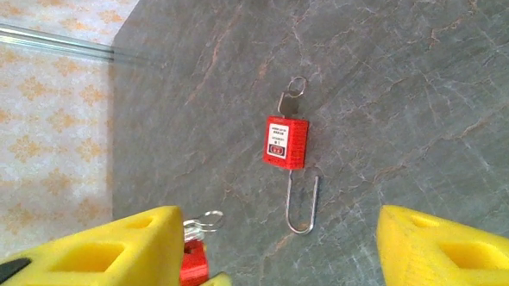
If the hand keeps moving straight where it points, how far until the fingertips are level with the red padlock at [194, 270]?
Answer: 9.0 centimeters forward.
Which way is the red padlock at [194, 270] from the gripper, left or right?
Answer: Left!
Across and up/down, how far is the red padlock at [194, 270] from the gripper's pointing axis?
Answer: 6.0 centimeters left, 14.2 centimeters down.
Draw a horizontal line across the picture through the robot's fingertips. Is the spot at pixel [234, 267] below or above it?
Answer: Below.
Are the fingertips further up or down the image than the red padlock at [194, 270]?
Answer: Up.
